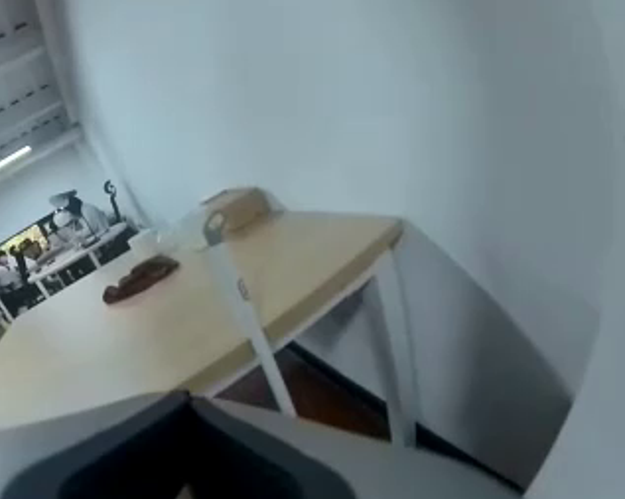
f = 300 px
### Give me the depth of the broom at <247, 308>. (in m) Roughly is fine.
0.36

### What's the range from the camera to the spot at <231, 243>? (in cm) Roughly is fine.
74

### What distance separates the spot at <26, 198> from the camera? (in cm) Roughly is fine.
286

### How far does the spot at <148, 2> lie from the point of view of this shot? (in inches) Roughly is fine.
25

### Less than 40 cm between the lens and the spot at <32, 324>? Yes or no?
No.

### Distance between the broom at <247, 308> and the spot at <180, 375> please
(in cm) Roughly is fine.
13

